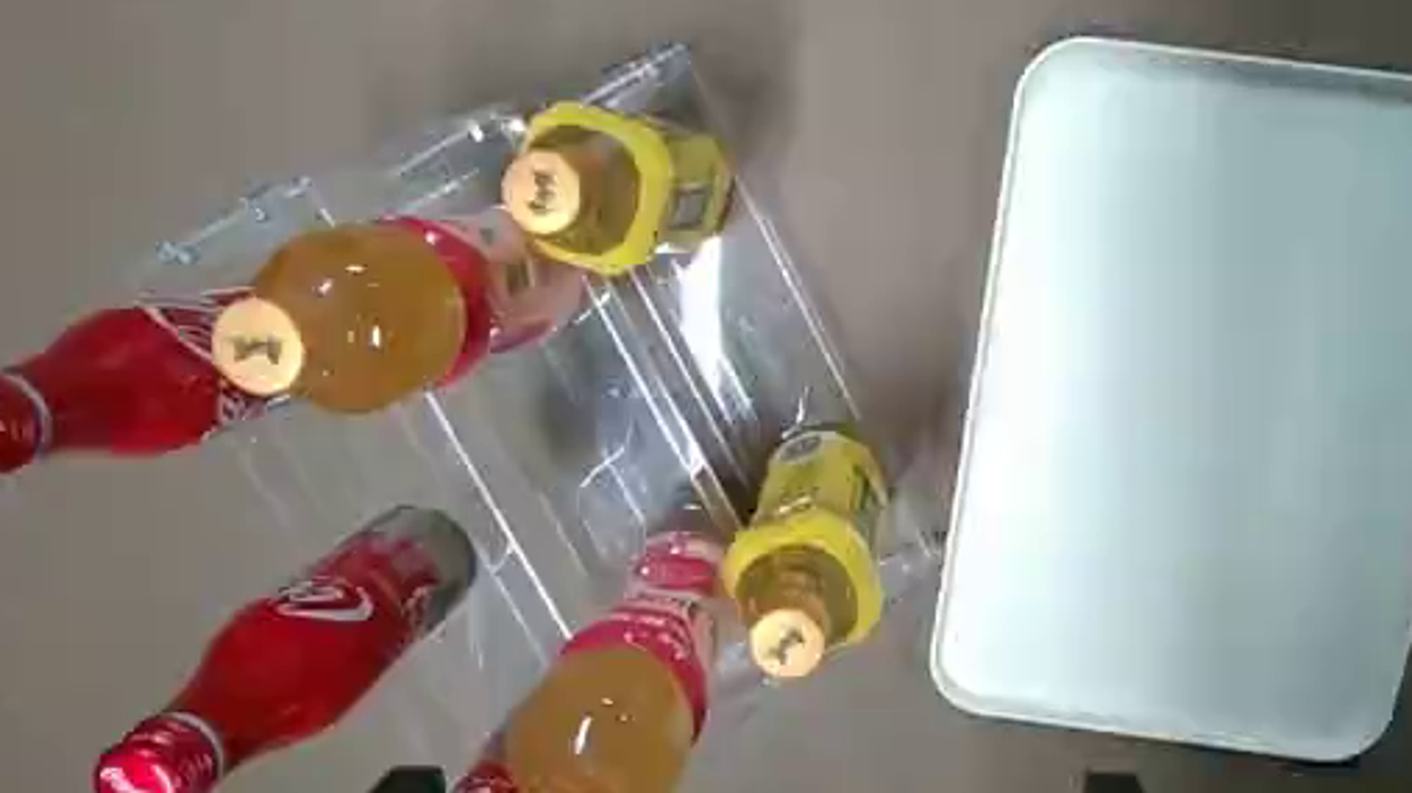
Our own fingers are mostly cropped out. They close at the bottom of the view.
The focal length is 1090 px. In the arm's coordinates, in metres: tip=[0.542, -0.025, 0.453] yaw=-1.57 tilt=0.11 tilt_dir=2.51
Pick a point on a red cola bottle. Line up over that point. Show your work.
Red cola bottle: pixel (296, 658)
Spot straight below the gripper: (881, 352)
Gap right in the image ≈ -0.188 m
Gap up in the image ≈ -0.069 m
Image right, in the arm's axes = (cos(yaw), sin(yaw)) = (cos(-1.57), sin(-1.57)) = (0.001, -1.000)
Image up, in the arm's axes = (-sin(yaw), cos(yaw)) = (1.000, 0.001)
Move = gap right × image right + gap up × image up = -0.188 × (0.001, -1.000) + (-0.069) × (1.000, 0.001) = (-0.069, 0.188) m
Target = tip + move = (0.542, -0.025) + (-0.069, 0.188) = (0.473, 0.163) m
Distance to move = √((-0.069)² + 0.188²) = 0.200 m
Lined up before moving (within 0.02 m)? 0.200 ≥ 0.02, so no
